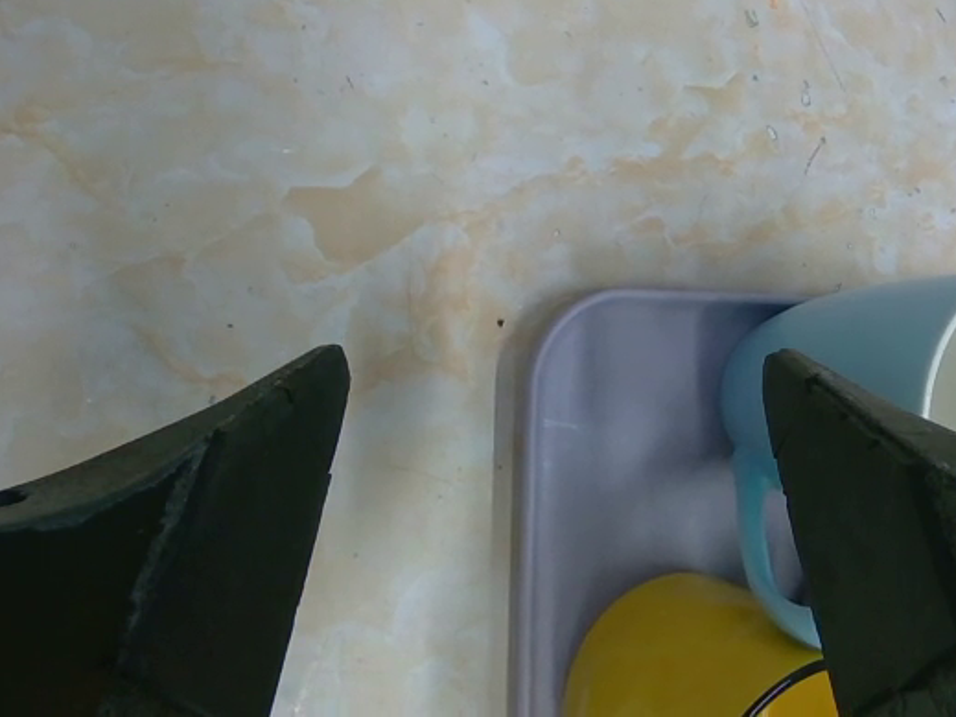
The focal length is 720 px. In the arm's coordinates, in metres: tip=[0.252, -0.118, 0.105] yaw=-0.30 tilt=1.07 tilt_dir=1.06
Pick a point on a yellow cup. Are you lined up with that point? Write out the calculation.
Yellow cup: at (686, 644)
Going straight down, the gripper lands at: (462, 377)
Offset right in the image ≈ 0.052 m
Offset up in the image ≈ -0.073 m
Image right, in the arm's axes = (cos(yaw), sin(yaw)) = (cos(-0.30), sin(-0.30)) = (0.955, -0.296)
Image up, in the arm's axes = (-sin(yaw), cos(yaw)) = (0.296, 0.955)
Move = offset right × image right + offset up × image up = 0.052 × (0.955, -0.296) + (-0.073) × (0.296, 0.955) = (0.028, -0.085) m
Target = tip + move = (0.252, -0.118) + (0.028, -0.085) = (0.280, -0.203) m
Length of the move = √(0.028² + (-0.085)²) = 0.089 m
Lined up (within 0.02 m)? 0.089 ≥ 0.02, so no
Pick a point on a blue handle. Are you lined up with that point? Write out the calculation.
Blue handle: at (792, 616)
Going straight down, the gripper lands at: (462, 377)
Offset right in the image ≈ 0.068 m
Offset up in the image ≈ -0.061 m
Image right, in the arm's axes = (cos(yaw), sin(yaw)) = (cos(-0.30), sin(-0.30)) = (0.955, -0.296)
Image up, in the arm's axes = (-sin(yaw), cos(yaw)) = (0.296, 0.955)
Move = offset right × image right + offset up × image up = 0.068 × (0.955, -0.296) + (-0.061) × (0.296, 0.955) = (0.047, -0.078) m
Target = tip + move = (0.252, -0.118) + (0.047, -0.078) = (0.299, -0.196) m
Length of the move = √(0.047² + (-0.078)²) = 0.091 m
Lined up (within 0.02 m)? 0.091 ≥ 0.02, so no
